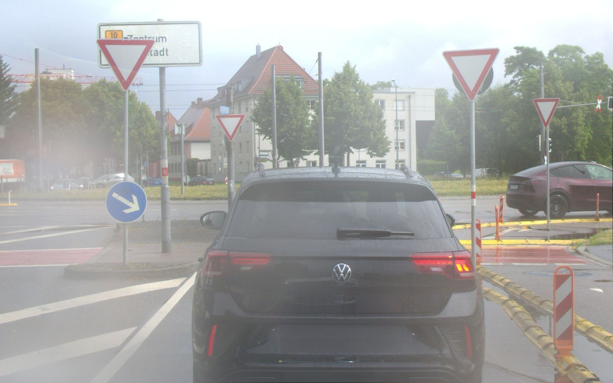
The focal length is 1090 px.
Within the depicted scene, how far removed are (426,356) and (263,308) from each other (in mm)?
947

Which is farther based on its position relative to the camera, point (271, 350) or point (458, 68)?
point (458, 68)

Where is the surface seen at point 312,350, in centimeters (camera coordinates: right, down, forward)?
(4, 89, 601)

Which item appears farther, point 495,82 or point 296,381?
point 495,82

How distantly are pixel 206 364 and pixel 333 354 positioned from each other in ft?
2.30

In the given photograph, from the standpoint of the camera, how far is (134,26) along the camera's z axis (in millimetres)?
19616

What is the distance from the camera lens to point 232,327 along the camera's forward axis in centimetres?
610

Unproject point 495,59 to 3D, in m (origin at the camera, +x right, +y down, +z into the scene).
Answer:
(2.71, -1.80, 15.48)

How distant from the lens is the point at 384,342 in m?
5.98

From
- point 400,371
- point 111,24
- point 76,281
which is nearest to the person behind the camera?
point 400,371

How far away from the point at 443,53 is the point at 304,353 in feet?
33.5

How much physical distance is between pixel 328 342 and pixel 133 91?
33.3 feet

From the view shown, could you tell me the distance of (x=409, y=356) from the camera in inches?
238

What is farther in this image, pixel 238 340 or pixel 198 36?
pixel 198 36

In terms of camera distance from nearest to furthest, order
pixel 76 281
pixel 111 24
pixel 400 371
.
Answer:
pixel 400 371 → pixel 76 281 → pixel 111 24

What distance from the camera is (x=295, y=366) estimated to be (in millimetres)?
6045

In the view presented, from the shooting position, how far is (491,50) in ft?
51.7

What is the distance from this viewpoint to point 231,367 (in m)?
6.08

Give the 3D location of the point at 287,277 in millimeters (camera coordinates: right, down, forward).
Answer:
(-95, 500, 6107)

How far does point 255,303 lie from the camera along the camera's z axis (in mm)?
6125

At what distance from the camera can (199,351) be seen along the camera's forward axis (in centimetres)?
605

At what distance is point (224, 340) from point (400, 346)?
0.99 m

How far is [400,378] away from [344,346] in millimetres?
353
